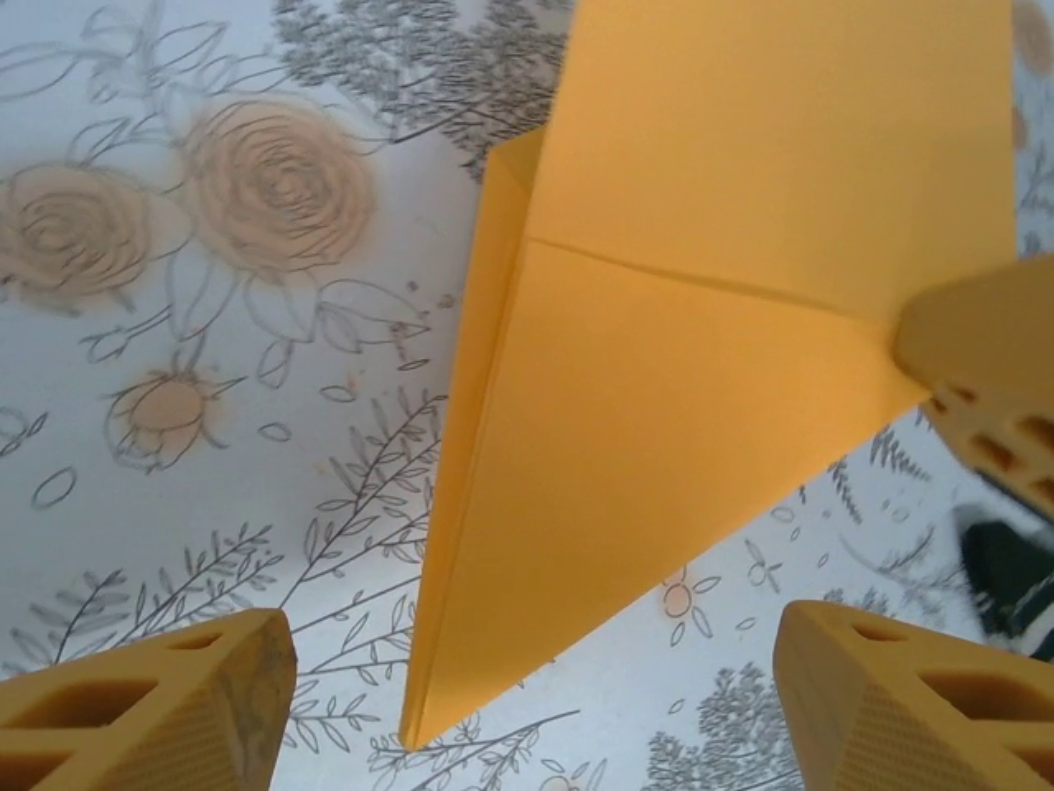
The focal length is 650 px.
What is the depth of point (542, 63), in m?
0.18
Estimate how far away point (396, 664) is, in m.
0.14
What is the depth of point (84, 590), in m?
0.12
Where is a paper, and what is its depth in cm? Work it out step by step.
Position in the image: (727, 251)
Opposite edges: (507, 313), (879, 426)
Size in the image = √((879 − 507)² + (426 − 313)²) = 389 px
Actual size ≈ 7.4 cm
Distance from the camera = focal length × actual size ÷ size in the image = 650 × 7.4 ÷ 389 = 12.4 cm
